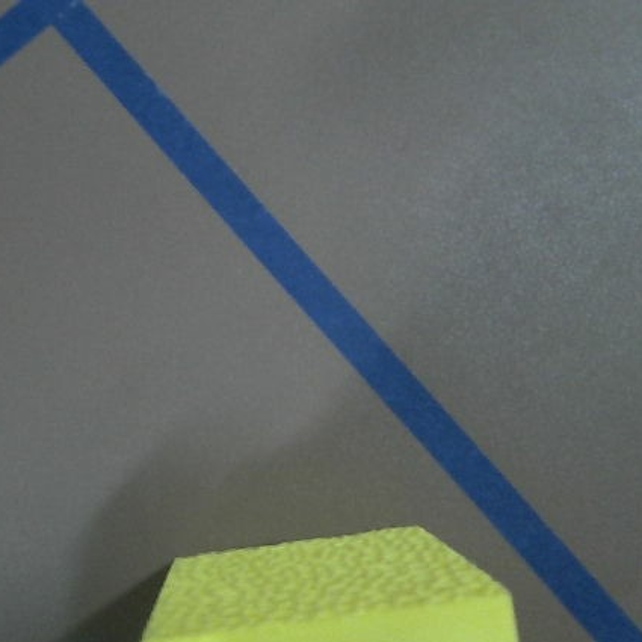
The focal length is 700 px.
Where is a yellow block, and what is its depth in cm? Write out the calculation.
Pixel: (373, 627)
Edge pixels: (147, 626), (515, 626)
Apparent size = 515 - 147 = 368 px
Actual size: about 6.0 cm
Depth = focal length * actual size / apparent size = 700 * 6.0 / 368 = 11.4 cm
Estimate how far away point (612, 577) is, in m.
0.170
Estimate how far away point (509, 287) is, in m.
0.174
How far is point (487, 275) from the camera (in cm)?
17.4
